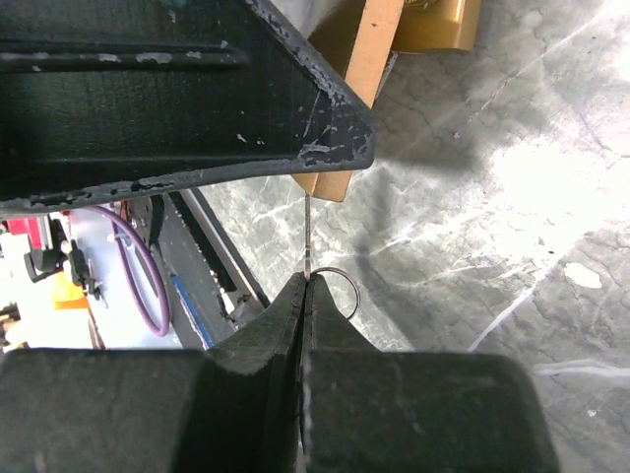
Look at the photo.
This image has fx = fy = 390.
1. Is pixel (x=318, y=289) nearer the camera than pixel (x=61, y=128), or is it the reverse?
pixel (x=61, y=128)
2. How far into the scene is pixel (x=248, y=166), counting from the camera? (in cm) A rough figure will do. Leave out the unit.
8
3. What's the range from the camera to pixel (x=494, y=316)? (in cm) A rough figure will do. Leave out the unit.
12
4. What's the straight distance from pixel (x=248, y=166) over to pixel (x=86, y=196)? (in cm) A rough figure will do. Leave out the unit.
3
5. I want to know how far pixel (x=86, y=196) is from the camera. (in cm) A rough figure will do. Leave out the unit.
7
6. Depth estimate for pixel (x=131, y=168), please. (in cm) A rough figure will do. Leave out the unit.
8
7. Estimate how far pixel (x=198, y=52) lies from pixel (x=61, y=128) in the physical scene. (in cm) A rough figure will do. Leave out the unit.
3
